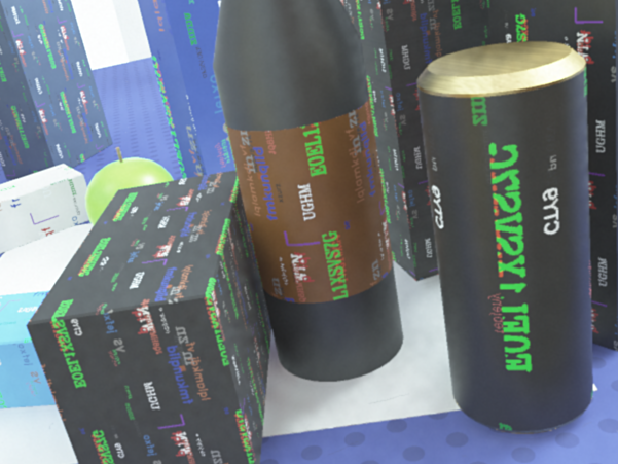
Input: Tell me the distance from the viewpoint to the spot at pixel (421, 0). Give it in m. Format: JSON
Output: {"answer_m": 0.335}
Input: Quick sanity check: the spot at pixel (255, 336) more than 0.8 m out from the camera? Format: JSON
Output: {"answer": false}
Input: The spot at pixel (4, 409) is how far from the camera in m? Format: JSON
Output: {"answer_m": 0.344}
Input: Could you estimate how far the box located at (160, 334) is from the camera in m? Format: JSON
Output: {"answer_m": 0.246}
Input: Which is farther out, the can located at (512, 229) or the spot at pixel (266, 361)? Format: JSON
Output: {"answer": "spot at pixel (266, 361)"}
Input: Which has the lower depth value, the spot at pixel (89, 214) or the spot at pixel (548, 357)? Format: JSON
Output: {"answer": "spot at pixel (548, 357)"}
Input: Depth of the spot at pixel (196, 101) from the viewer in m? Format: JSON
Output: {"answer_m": 0.480}
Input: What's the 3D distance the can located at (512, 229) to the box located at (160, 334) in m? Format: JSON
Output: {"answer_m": 0.120}
